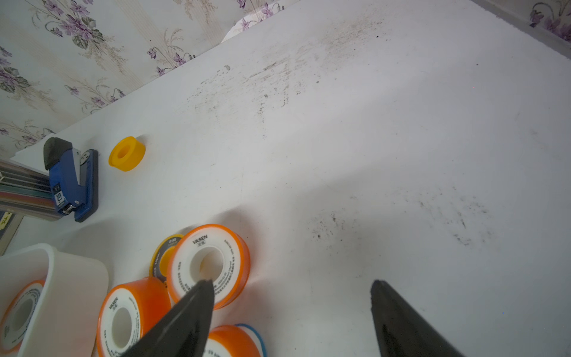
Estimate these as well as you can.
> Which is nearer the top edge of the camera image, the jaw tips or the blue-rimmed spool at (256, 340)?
the jaw tips
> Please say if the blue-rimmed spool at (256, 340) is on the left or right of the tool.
left
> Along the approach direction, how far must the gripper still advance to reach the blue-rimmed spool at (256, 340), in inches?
1.2 inches
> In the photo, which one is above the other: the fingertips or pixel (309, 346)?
the fingertips
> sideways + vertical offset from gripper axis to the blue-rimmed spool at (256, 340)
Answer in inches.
1.0 inches to the left; 4.0 inches down
